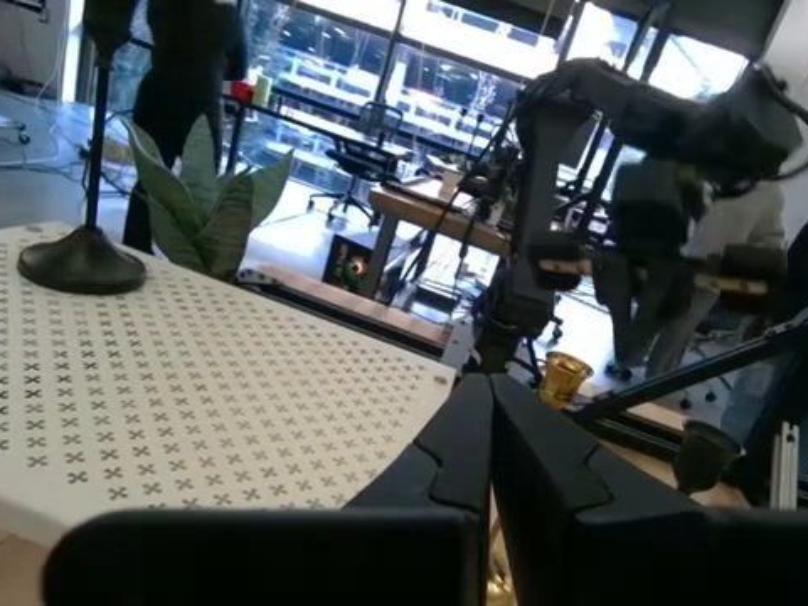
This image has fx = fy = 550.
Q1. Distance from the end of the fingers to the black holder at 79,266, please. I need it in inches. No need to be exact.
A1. Approximately 12 in.

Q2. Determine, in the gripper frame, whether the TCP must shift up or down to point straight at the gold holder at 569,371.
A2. You'd move down.

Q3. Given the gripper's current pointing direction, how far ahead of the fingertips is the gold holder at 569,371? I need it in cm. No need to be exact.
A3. 23 cm along the approach axis.

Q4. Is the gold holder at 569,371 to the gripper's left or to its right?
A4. Right, I think.

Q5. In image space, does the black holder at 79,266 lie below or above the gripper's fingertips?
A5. In the shot, the black holder at 79,266 is above the gripper's fingertips.

